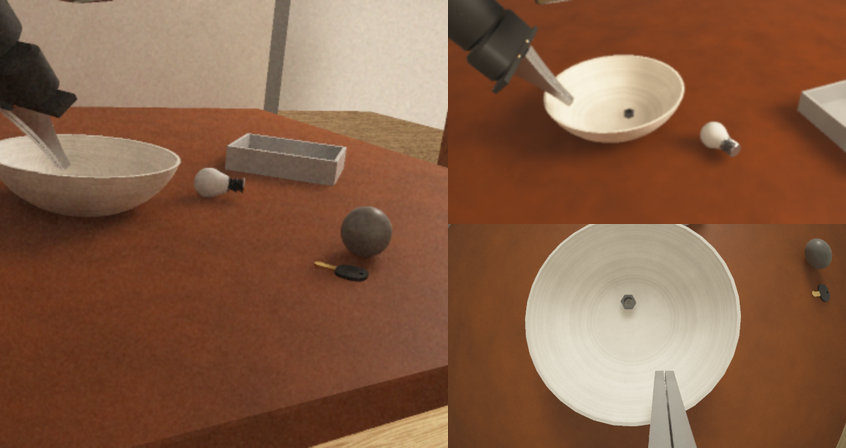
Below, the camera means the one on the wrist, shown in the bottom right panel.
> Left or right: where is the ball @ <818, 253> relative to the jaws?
right
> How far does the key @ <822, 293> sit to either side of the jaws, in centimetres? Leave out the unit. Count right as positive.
22.7
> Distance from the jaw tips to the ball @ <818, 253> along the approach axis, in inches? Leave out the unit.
3.5
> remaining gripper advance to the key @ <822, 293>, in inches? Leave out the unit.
3.4
